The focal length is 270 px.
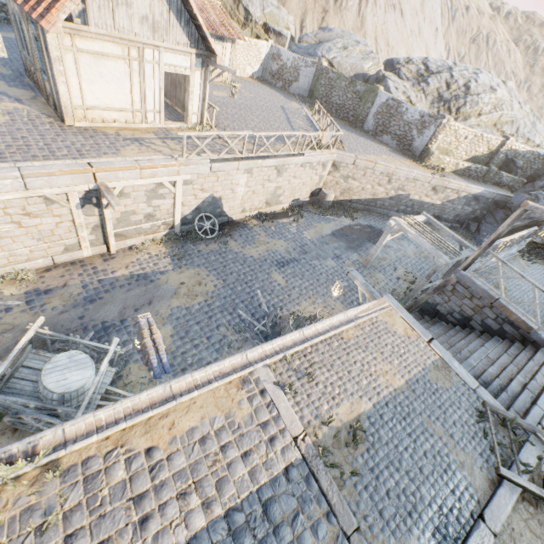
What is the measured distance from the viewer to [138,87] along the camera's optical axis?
36.1ft

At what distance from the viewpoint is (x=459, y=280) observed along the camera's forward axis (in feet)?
35.1

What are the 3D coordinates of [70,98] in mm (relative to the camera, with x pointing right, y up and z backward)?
(-7287, 6301, -9859)

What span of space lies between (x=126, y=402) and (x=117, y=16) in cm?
1216

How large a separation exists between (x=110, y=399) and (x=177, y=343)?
7.50 ft

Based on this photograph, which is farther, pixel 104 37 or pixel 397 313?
pixel 104 37

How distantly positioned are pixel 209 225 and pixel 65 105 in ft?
22.5

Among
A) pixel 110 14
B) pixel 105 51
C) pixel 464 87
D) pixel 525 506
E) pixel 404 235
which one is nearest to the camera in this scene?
pixel 525 506

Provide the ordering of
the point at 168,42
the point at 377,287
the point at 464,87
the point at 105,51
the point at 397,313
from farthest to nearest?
1. the point at 464,87
2. the point at 377,287
3. the point at 168,42
4. the point at 105,51
5. the point at 397,313

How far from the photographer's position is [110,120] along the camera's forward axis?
11109 mm

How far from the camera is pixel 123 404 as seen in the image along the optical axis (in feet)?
14.2

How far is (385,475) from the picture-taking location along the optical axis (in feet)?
15.4

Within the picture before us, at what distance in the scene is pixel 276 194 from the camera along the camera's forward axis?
51.3ft

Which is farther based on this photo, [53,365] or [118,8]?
[118,8]

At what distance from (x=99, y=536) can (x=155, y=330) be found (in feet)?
10.2

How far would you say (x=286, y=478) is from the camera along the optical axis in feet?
13.9

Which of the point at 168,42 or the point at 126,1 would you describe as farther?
the point at 168,42

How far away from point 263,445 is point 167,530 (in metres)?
1.63

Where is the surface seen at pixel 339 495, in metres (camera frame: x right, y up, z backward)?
(1.06, -3.51, -4.28)

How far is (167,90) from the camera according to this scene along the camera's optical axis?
14906mm

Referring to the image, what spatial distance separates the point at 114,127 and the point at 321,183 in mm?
11943

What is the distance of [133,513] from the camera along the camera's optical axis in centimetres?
354

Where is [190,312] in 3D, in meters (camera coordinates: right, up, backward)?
(-2.93, -1.46, -9.82)
